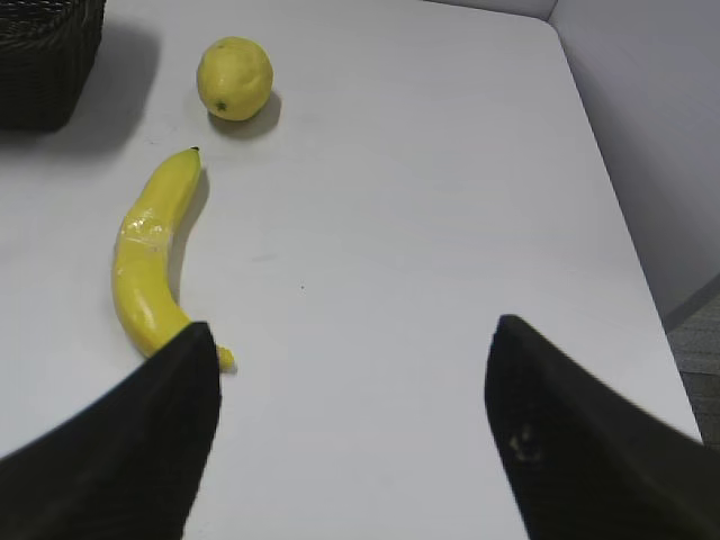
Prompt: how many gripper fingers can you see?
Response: there are two gripper fingers.

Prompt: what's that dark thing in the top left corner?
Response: part of a black basket or container

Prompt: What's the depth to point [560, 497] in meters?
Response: 0.086 metres

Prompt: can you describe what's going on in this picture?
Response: a gripper with two dark fingers is reaching over a plain white table. there's a yellow banana and a round yellow fruit on the left side, with part of a black basket or container in the corner. the right side of the table is empty.

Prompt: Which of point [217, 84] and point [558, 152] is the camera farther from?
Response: point [558, 152]

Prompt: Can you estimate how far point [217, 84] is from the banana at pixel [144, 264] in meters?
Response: 0.180 metres

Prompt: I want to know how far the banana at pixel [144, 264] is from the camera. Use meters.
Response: 0.358 metres

